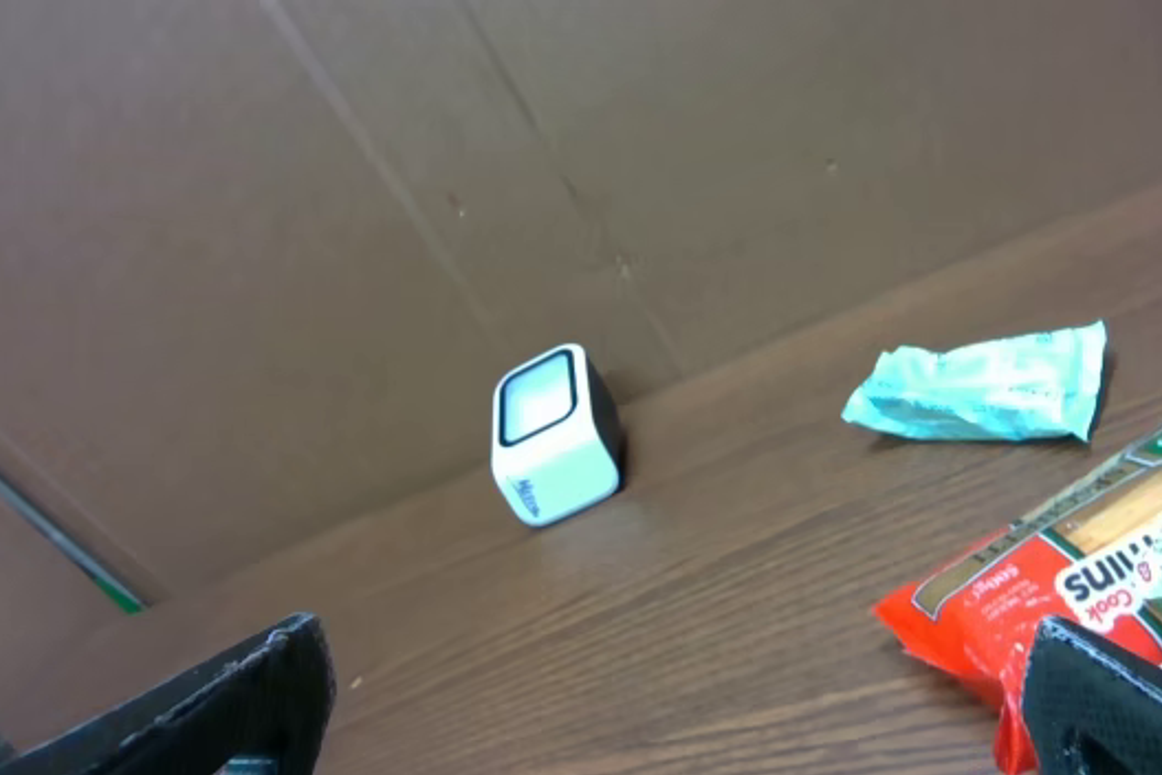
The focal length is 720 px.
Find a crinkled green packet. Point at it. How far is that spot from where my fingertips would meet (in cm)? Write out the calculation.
Where the fingertips would meet: pixel (674, 655), depth ≈ 9.5 cm
Crinkled green packet: pixel (1006, 388), depth ≈ 38.0 cm
Forward = object depth − fingertip depth = 38.0 − 9.5 = 28.5 cm
Right of the fingertips ≈ 17.7 cm
Down from the fingertips ≈ -3.7 cm
Total distance = √(forward² + right² + down²) = √(28.5² + 17.7² + (-3.7)²) = 33.8 cm
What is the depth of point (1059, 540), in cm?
26.5
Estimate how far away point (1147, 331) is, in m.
0.40
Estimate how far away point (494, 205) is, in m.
0.62
